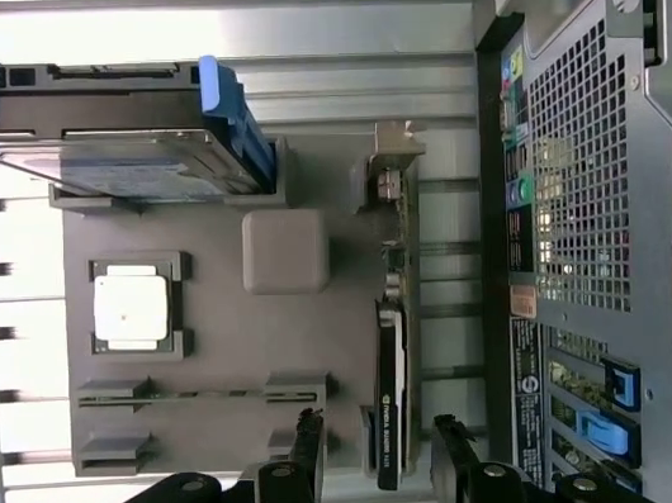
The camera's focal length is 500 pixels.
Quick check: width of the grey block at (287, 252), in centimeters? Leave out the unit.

2.8

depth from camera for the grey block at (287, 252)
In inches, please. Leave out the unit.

6.6

